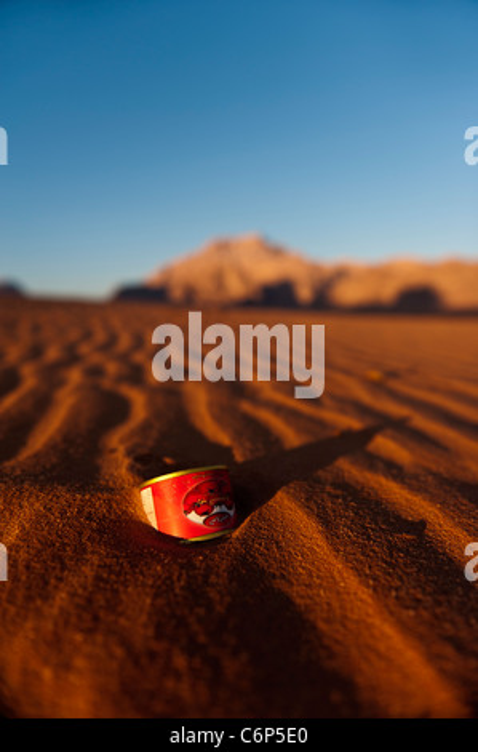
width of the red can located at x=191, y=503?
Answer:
About 6.7 cm
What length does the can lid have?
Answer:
About 6.2 cm
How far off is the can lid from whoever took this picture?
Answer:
About 35.2 cm
